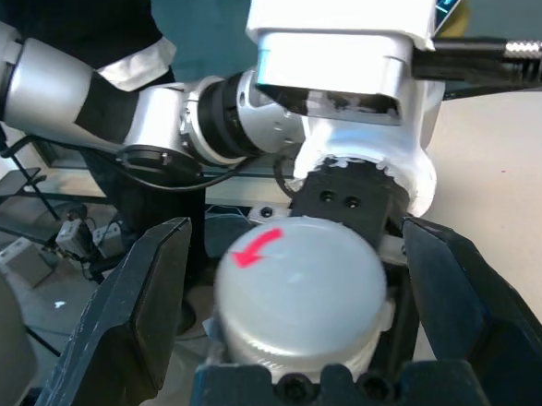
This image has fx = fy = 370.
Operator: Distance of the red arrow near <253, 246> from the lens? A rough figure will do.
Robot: It's 5in away.
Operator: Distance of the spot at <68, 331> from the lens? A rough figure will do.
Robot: It's 46in away.
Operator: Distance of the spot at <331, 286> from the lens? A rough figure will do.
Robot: It's 4in away.
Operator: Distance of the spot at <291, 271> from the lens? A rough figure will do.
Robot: It's 4in away.
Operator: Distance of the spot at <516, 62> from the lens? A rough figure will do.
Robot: It's 5in away.
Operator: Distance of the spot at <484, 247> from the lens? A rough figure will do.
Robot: It's 14in away.
